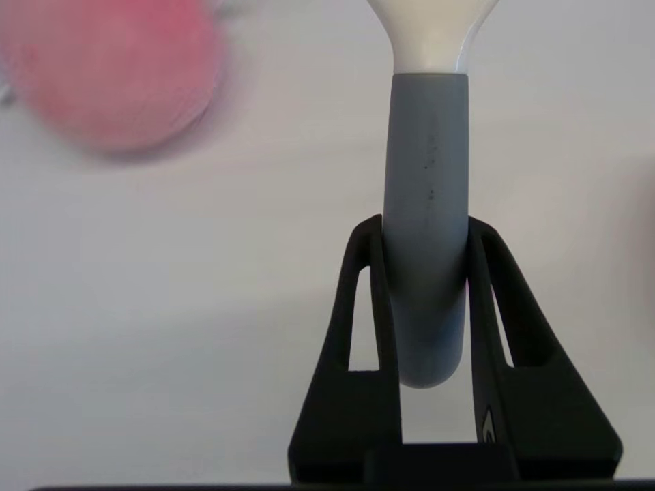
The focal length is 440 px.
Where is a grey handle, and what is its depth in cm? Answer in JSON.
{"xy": [428, 127], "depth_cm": 10.8}
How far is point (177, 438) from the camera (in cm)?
26.4
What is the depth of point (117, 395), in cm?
26.6
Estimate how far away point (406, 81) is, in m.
0.107
